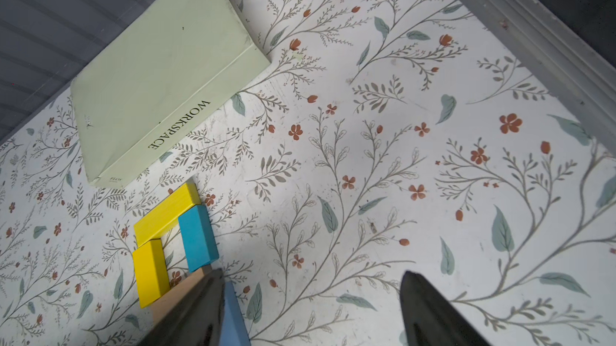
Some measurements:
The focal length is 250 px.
- Could a parallel gripper set to 4.5 centimetres close around the yellow bar at (159, 220)?
- Yes
- Give the depth of the light-blue block at (194, 220) relative to the camera.
- 28.1 centimetres
- Give me the longest visible dimension of the pale green book at (184, 57).
- 27.0 centimetres
- Let me know whether the light-blue block at (194, 220) exceeds 2 centimetres in width.
- Yes
- What's the end-to-end length of the yellow bar at (159, 220)?
- 9.4 centimetres
- If I'm looking through this camera, how far away is the pale green book at (184, 57)?
- 31.1 centimetres
